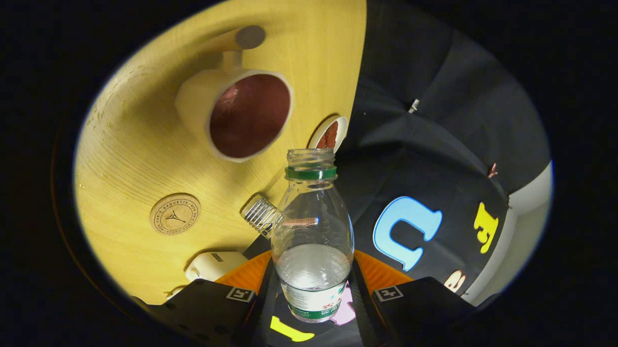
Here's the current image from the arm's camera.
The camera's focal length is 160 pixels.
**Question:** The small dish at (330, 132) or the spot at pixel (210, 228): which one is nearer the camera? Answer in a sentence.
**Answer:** I'd say the spot at pixel (210, 228).

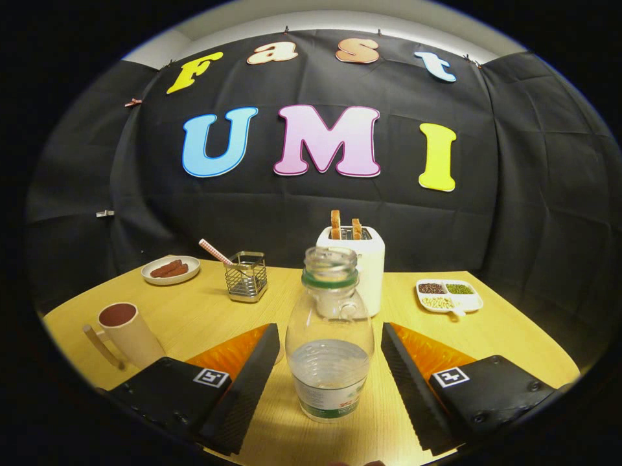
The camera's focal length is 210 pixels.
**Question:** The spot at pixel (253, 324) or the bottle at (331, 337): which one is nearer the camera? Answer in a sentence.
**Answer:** I'd say the bottle at (331, 337).

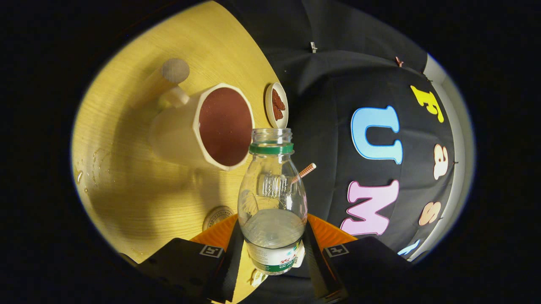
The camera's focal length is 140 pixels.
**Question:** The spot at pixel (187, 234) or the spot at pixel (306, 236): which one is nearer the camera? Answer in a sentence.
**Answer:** I'd say the spot at pixel (306, 236).

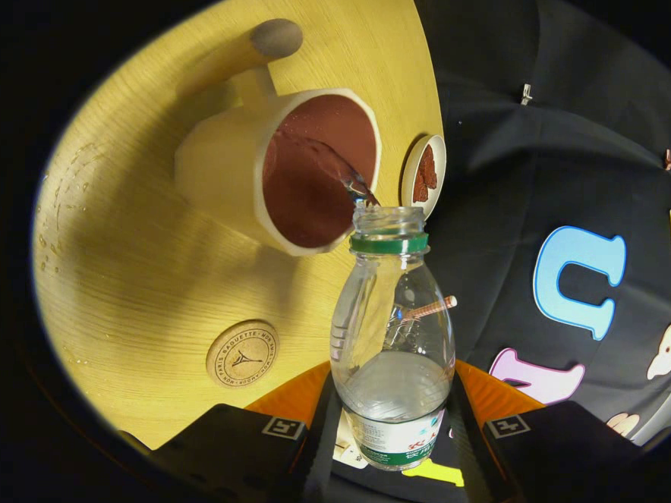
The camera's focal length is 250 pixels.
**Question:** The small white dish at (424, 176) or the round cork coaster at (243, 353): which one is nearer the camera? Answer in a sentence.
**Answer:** I'd say the round cork coaster.

